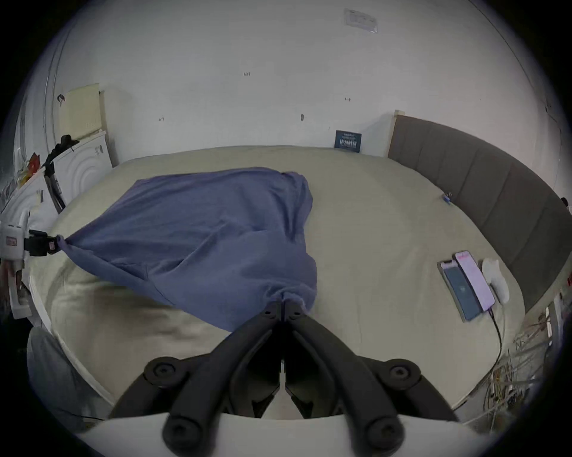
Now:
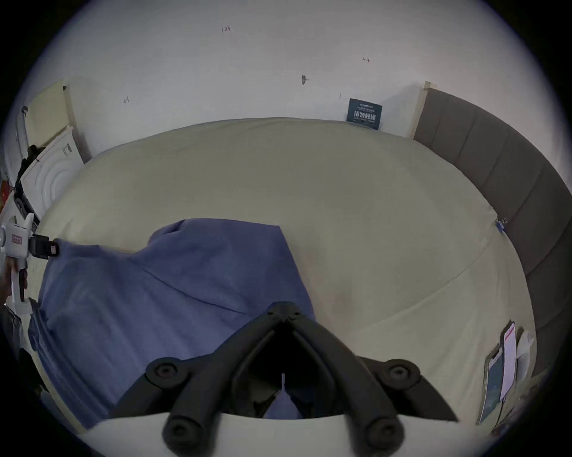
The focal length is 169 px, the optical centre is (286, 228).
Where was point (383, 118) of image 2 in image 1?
[363, 143]
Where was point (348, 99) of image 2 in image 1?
[335, 131]
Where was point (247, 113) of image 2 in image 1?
[260, 141]
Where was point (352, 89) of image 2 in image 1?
[338, 122]
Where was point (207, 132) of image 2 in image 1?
[233, 152]
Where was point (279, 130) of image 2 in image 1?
[285, 153]
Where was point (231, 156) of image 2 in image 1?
[257, 165]
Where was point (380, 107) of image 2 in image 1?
[360, 135]
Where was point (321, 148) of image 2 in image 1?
[312, 163]
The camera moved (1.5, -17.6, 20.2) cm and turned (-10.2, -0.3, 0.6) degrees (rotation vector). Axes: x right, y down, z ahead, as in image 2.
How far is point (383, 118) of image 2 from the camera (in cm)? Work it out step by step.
Match in image 1: (363, 143)
Lens distortion: too large to triangulate
Depth: about 64.3 cm
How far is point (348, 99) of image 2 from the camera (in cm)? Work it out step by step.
Match in image 1: (335, 131)
Lens distortion: too large to triangulate
Depth: about 60.1 cm
